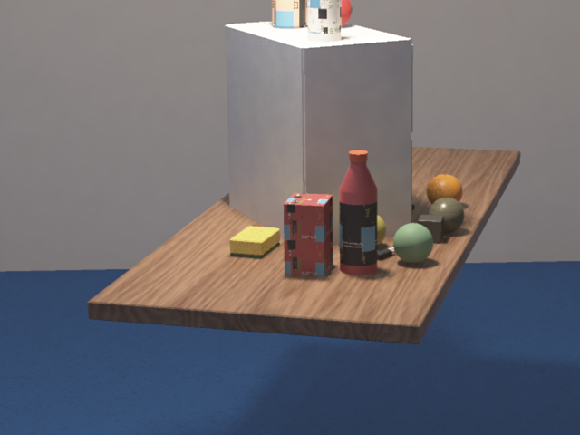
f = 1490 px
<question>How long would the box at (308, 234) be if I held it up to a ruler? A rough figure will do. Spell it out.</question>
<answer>Thirteen centimetres</answer>
